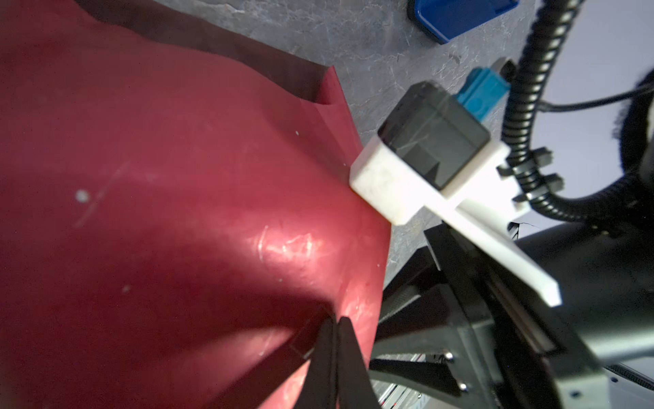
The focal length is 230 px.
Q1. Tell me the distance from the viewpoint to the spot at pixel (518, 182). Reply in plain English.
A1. The estimated depth of the spot at pixel (518, 182) from the camera is 8.9 cm.

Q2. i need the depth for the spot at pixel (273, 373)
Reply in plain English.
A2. The camera sees the spot at pixel (273, 373) at a depth of 8.3 cm.

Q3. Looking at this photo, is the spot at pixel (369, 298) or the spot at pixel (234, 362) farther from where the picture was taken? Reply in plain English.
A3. From the camera's viewpoint, the farther of the spot at pixel (369, 298) and the spot at pixel (234, 362) is the spot at pixel (369, 298).

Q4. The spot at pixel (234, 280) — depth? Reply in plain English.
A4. In this image, the depth of the spot at pixel (234, 280) is roughly 7.2 cm.

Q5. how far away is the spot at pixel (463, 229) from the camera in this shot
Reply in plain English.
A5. The z-distance from the camera to the spot at pixel (463, 229) is 8.5 cm.

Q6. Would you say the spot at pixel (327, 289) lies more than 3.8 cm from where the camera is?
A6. Yes.

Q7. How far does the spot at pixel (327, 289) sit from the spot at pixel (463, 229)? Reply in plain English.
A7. The straight-line distance between the spot at pixel (463, 229) and the spot at pixel (327, 289) is 5.6 cm.

